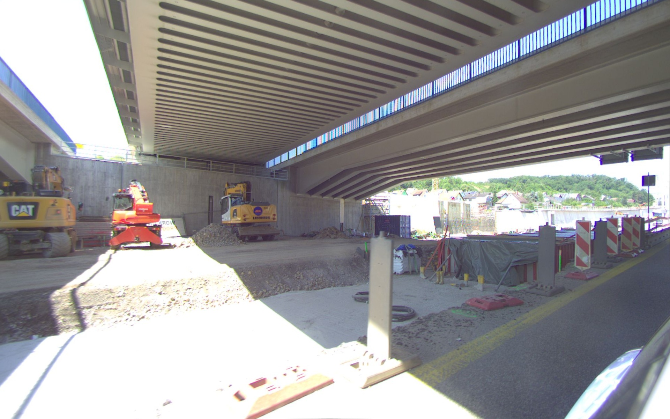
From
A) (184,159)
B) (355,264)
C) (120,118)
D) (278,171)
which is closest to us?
(355,264)

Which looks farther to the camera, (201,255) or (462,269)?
(201,255)

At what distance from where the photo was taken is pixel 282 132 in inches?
896

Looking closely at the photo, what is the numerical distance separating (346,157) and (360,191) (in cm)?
1101

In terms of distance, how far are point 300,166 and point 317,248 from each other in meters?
19.2

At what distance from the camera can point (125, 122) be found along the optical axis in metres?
24.6

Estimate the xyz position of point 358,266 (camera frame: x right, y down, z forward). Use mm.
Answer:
(1046, 2242, 13165)

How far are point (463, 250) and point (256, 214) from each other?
1368 centimetres

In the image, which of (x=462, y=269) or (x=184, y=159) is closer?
(x=462, y=269)

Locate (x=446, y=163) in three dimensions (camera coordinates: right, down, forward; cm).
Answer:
(835, -289, 2491)

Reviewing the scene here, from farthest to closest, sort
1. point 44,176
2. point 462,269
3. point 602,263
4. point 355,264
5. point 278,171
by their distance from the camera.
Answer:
point 278,171, point 44,176, point 355,264, point 462,269, point 602,263

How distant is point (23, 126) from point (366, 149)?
813 inches

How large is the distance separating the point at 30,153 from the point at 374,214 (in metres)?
31.6

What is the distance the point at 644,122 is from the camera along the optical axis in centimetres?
1520

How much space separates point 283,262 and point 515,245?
759 centimetres

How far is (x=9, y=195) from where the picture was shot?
13765mm

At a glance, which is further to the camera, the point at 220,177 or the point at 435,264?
the point at 220,177

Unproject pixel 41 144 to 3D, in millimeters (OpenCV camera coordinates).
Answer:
(-19056, -3908, 22832)

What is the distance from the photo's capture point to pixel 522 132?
1642 cm

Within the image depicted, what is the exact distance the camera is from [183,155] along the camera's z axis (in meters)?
31.6

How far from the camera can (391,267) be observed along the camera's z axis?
1365 centimetres

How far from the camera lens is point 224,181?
31.1 m

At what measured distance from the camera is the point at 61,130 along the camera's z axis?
82.4 ft
